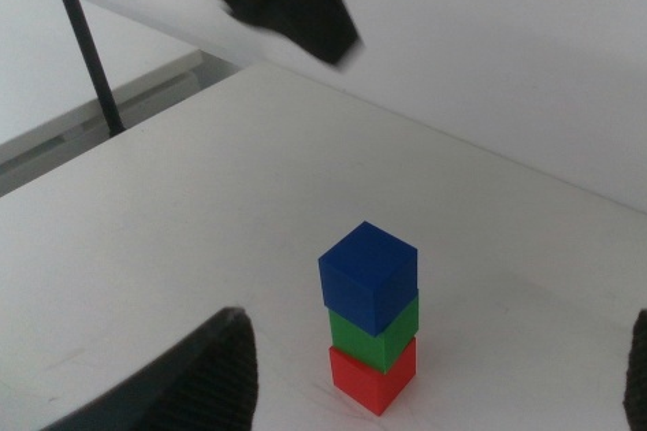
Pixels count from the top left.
Relative to where the jaws point in the wrist view, the red cube at pixel 372,387 is 24 cm down.
The gripper's remaining advance to be level with the green cube at pixel 378,349 is 28 cm.
Looking down the gripper's axis, the fingertips are behind the blue cube at pixel 368,264 by 27 cm.
